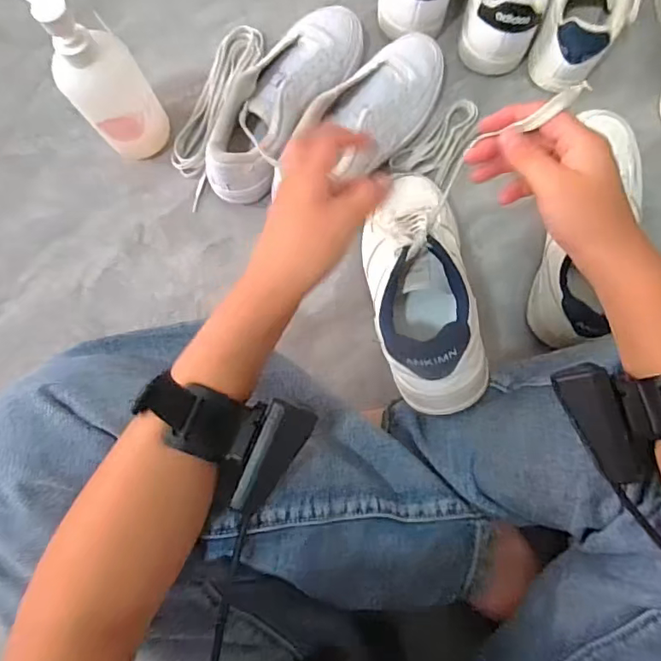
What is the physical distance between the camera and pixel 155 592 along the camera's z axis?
29.2cm

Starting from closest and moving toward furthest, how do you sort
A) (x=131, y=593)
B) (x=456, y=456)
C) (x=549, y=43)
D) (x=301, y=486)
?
(x=131, y=593) → (x=301, y=486) → (x=456, y=456) → (x=549, y=43)

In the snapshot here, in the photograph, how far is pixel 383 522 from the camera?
409 millimetres

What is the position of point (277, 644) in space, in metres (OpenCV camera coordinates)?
(-0.038, 0.214, 0.391)

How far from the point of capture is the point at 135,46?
0.558 metres

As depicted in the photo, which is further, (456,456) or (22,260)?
(22,260)

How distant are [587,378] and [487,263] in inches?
10.24

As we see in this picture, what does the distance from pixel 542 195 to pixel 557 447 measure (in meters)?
0.181

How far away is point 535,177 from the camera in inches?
12.78

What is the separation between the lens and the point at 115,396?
351 mm

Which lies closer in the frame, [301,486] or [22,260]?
[301,486]

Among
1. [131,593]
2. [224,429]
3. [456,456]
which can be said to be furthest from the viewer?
[456,456]

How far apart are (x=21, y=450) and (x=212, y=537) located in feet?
0.412

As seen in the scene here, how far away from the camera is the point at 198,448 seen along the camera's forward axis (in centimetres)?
30.3

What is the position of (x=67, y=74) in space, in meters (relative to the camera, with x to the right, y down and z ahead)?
(-0.237, -0.230, 0.448)

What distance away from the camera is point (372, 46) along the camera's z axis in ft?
1.967

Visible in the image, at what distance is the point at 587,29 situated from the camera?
511 mm

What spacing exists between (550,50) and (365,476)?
18.88 inches

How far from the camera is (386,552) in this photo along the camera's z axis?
1.350ft

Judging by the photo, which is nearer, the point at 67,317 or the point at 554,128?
the point at 554,128

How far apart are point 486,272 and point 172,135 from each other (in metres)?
0.388

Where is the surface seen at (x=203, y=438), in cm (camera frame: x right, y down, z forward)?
(-7.2, 6.0, 30.5)

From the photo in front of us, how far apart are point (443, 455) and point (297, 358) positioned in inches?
7.82
